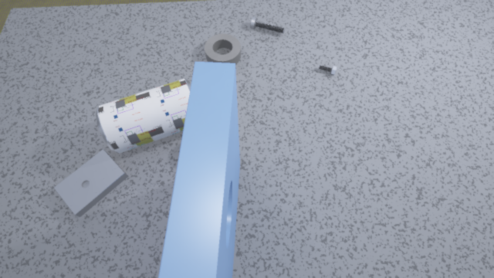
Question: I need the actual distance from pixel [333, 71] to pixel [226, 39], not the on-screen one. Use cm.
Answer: 17.7 centimetres.

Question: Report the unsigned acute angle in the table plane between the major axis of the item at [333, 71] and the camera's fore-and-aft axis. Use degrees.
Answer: 72°.

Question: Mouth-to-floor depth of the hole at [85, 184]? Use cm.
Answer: 0.4 centimetres.

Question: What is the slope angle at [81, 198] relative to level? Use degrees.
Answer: 0°.

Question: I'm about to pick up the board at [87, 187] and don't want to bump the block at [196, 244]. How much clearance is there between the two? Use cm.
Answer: 11.8 centimetres.

